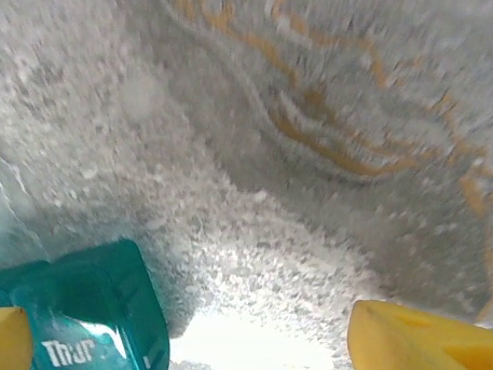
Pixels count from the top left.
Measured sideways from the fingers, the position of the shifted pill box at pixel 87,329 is 24 millimeters to the left.
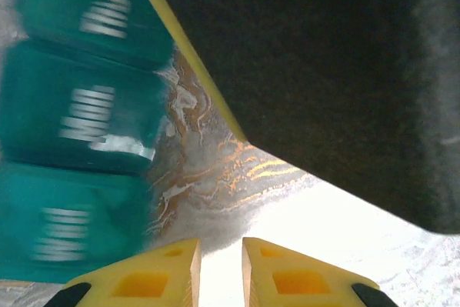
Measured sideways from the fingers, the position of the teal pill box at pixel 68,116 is 50 millimeters to the left.
